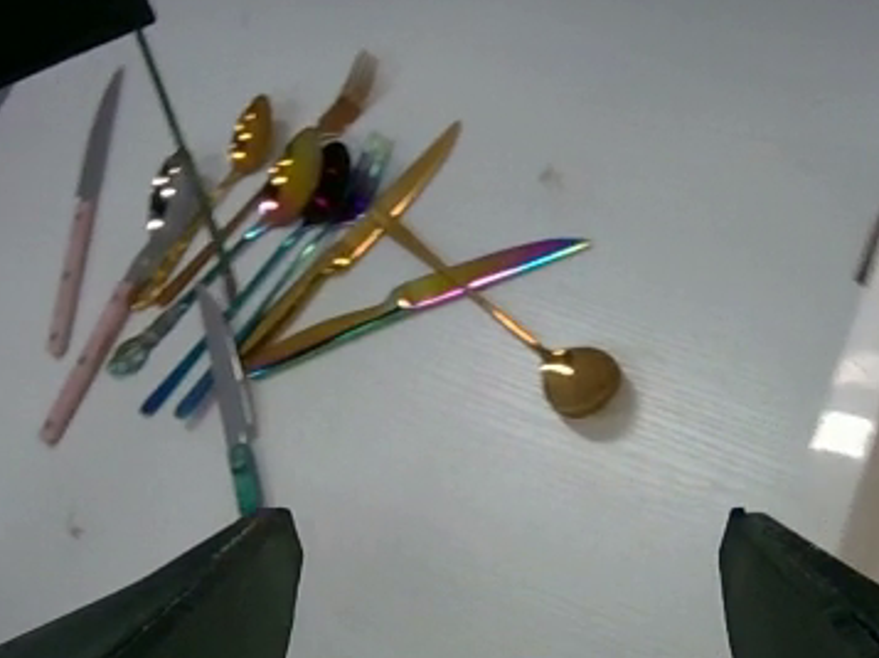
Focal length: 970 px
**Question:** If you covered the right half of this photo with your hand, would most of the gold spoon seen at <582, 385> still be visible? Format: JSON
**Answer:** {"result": "no"}

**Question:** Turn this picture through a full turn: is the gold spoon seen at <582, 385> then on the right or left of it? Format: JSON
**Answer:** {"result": "right"}

